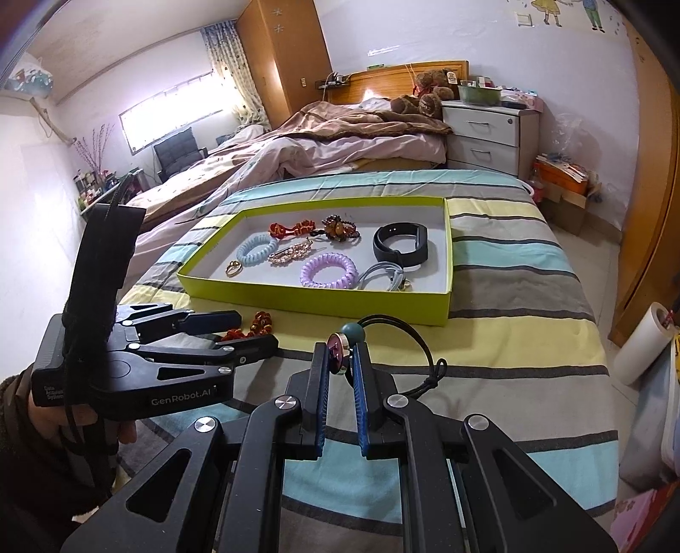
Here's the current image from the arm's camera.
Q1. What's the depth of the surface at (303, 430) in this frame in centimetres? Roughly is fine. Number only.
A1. 7

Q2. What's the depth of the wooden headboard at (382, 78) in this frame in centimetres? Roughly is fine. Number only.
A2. 151

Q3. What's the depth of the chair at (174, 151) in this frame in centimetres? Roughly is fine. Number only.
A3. 202

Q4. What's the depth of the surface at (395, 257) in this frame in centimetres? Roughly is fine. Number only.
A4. 22

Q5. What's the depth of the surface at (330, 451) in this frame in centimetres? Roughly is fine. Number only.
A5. 13

